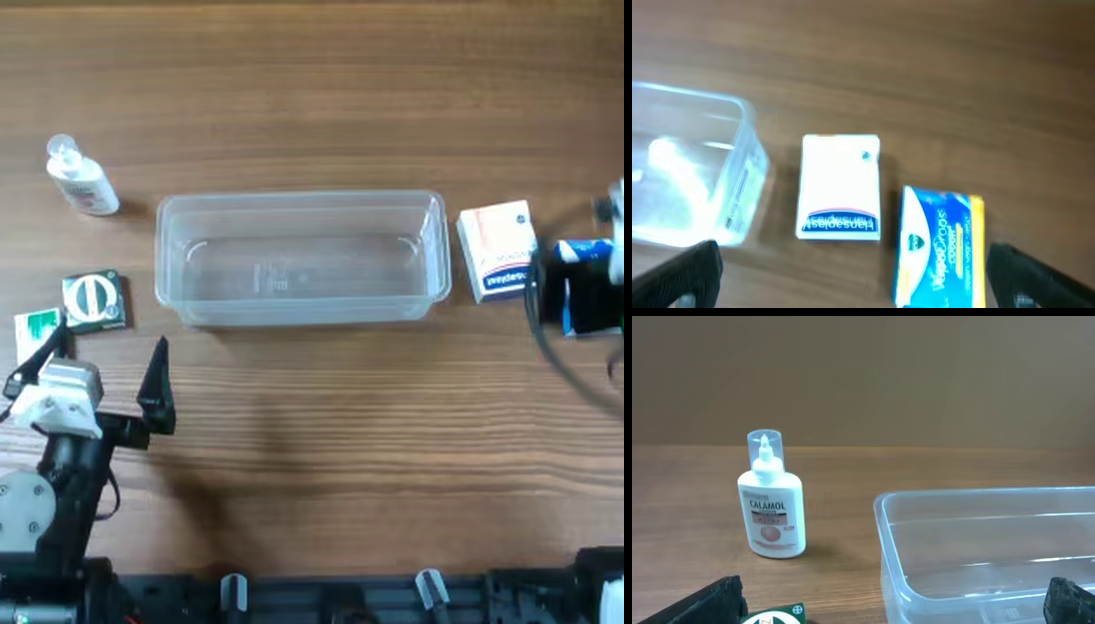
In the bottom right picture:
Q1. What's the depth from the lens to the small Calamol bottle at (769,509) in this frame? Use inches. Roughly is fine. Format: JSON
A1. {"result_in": 12}

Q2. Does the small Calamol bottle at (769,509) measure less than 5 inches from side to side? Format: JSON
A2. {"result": true}

